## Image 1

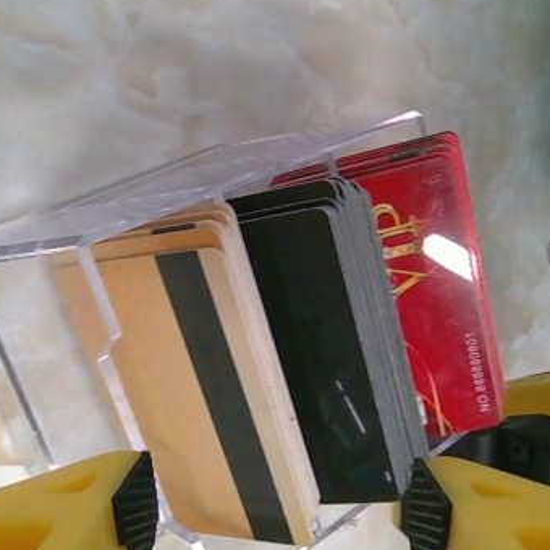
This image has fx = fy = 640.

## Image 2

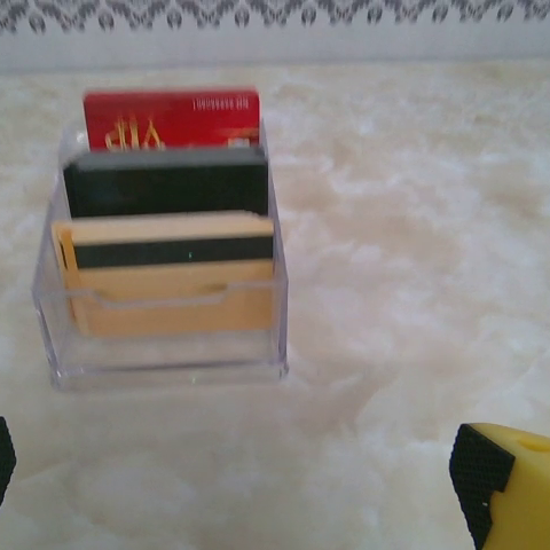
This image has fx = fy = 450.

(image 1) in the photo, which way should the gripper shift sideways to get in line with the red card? right
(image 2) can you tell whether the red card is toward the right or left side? left
